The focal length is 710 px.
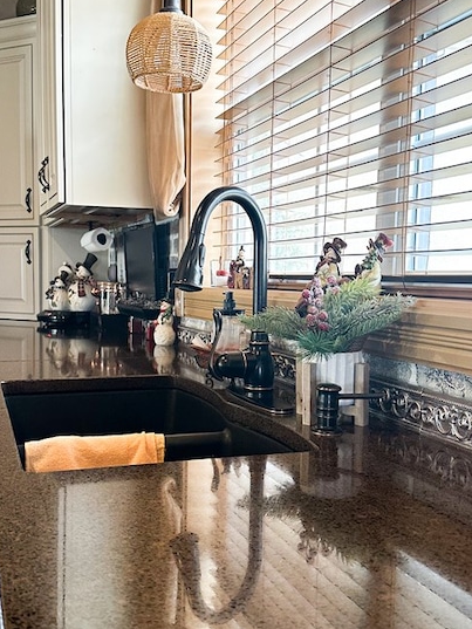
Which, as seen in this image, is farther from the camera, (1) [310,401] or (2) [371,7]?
(2) [371,7]

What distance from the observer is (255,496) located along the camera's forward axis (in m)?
0.82

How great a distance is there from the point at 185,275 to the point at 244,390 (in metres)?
0.26

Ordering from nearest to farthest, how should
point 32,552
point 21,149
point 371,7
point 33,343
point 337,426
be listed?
point 32,552
point 337,426
point 371,7
point 33,343
point 21,149

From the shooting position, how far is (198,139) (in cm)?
247

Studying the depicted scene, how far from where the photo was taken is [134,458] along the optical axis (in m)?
1.34

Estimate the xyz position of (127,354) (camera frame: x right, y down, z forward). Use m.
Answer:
(-0.35, 0.13, 2.26)

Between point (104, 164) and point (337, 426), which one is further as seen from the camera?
point (104, 164)

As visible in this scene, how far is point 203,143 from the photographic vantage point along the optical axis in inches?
97.4

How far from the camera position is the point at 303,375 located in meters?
1.23

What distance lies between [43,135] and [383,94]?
191cm

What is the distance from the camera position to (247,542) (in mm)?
666

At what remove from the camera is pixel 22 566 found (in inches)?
23.5

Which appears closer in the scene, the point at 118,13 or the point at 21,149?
the point at 118,13

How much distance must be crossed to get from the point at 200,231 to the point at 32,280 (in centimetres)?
259

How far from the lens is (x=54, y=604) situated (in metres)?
0.52

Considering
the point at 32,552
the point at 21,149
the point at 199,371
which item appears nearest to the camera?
the point at 32,552

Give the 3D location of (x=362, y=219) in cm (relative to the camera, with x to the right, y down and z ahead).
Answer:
(29, -22, 167)

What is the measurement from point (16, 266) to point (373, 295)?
2934mm

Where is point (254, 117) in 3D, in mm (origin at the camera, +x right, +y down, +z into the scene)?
(56, -604, 2221)

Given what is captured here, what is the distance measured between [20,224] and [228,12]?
182 centimetres

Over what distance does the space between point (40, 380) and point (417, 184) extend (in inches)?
37.4

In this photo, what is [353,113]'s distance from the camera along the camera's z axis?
1.65m
